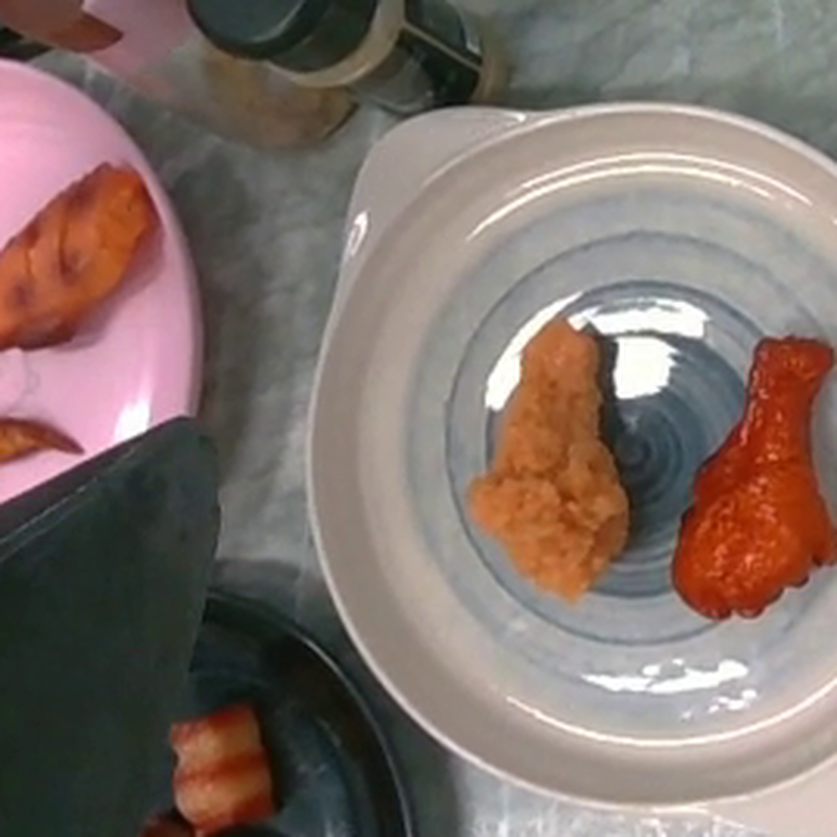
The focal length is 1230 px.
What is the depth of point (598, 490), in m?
0.311
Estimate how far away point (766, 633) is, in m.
0.319
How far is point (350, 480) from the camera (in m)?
0.354
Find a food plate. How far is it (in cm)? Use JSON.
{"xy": [689, 234], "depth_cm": 33.6}
